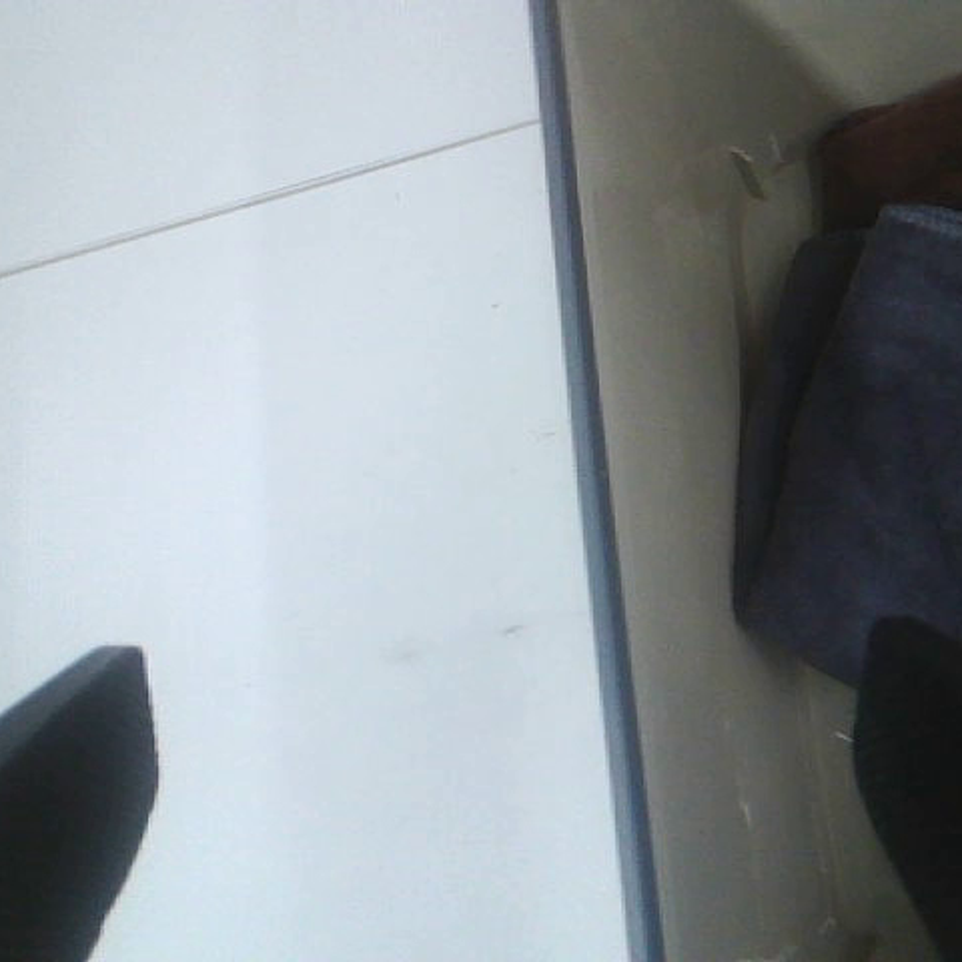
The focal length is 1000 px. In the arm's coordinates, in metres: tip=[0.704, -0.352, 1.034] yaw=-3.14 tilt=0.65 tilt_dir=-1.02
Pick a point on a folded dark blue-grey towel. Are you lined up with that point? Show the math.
Folded dark blue-grey towel: at (932, 443)
Where the gripper would land if lowered vertically: (668, 671)
Error right in the image ≈ 0.066 m
Error up in the image ≈ 0.073 m
Image right, in the arm's axes = (cos(yaw), sin(yaw)) = (cos(-3.14), sin(-3.14)) = (-1.000, -0.002)
Image up, in the arm's axes = (-sin(yaw), cos(yaw)) = (0.002, -1.000)
Move = error right × image right + error up × image up = 0.066 × (-1.000, -0.002) + 0.073 × (0.002, -1.000) = (-0.066, -0.073) m
New position = tip + move = (0.704, -0.352) + (-0.066, -0.073) = (0.638, -0.425) m
Length of the move = √((-0.066)² + (-0.073)²) = 0.098 m
Lined up (within 0.02 m)? 0.098 ≥ 0.02, so no
